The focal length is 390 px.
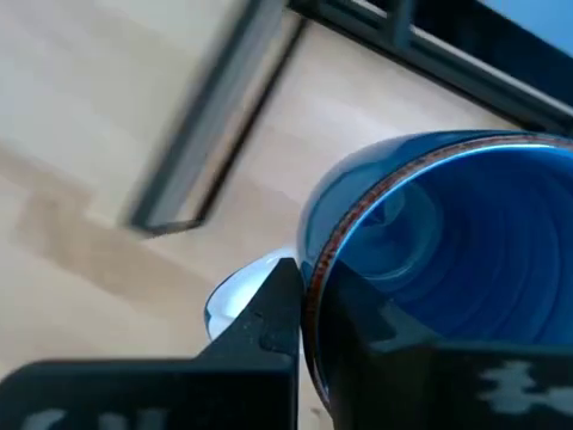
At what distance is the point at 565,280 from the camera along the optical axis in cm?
12.2

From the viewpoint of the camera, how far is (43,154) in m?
0.32

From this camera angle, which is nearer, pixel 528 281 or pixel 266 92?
pixel 528 281

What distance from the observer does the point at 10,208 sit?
31.3 cm

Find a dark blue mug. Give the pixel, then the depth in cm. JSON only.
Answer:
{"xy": [479, 263], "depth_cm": 14.7}

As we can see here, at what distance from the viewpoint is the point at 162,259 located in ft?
1.06

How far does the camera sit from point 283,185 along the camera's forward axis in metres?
0.34

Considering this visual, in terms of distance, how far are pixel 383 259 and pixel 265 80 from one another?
0.23 metres

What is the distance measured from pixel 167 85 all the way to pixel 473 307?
29.1 cm

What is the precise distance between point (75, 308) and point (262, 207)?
178 millimetres

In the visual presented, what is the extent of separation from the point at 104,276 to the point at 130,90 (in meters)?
0.16

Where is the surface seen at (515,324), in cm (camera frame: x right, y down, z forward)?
(7.4, 3.6, 13.1)

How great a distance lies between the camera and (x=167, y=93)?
330mm

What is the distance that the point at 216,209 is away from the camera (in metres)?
0.33

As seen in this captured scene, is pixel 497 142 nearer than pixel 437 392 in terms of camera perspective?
No

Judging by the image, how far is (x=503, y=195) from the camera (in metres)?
0.14

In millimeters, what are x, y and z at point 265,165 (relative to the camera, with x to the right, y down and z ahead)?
(-18, -43, 335)
